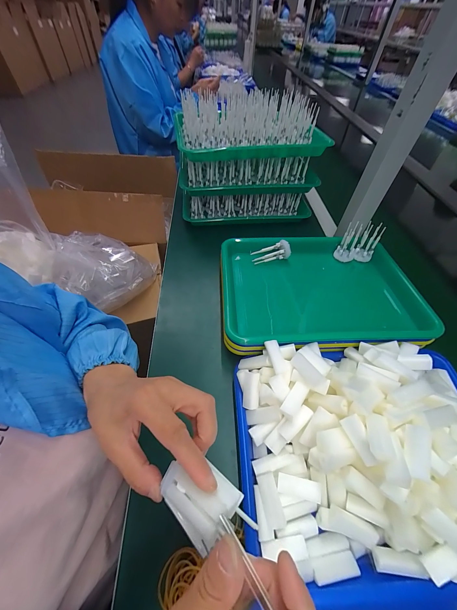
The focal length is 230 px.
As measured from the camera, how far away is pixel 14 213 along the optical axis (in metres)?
0.586

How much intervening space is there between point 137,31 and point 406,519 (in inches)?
57.15

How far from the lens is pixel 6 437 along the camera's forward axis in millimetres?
182

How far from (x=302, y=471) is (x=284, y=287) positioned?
30.7 centimetres

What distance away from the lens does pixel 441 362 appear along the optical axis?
1.170 ft

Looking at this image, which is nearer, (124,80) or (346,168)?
(124,80)

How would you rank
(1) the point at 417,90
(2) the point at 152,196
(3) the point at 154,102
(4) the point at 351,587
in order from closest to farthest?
(4) the point at 351,587 < (1) the point at 417,90 < (2) the point at 152,196 < (3) the point at 154,102

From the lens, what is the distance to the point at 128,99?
0.915 m

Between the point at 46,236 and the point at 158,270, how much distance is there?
303 mm

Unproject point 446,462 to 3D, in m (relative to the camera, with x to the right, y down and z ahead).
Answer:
(0.205, 0.148, 0.219)

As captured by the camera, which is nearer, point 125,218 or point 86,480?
point 86,480

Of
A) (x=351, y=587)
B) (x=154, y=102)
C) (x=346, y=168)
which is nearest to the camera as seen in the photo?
(x=351, y=587)

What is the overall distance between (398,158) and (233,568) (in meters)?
0.570

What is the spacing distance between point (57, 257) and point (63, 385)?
51.5 centimetres

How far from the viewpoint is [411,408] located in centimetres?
24.5

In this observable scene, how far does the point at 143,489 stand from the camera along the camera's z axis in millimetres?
182

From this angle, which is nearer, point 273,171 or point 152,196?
point 273,171

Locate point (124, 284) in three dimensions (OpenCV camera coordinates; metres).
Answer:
(-0.281, -0.054, 0.627)

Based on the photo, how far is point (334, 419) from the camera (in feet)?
0.883

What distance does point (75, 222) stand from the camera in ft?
2.752

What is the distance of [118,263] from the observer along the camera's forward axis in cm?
61.2

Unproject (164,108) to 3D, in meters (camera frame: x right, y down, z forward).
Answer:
(-0.264, -0.817, 0.968)

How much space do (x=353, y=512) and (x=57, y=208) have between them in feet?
3.582
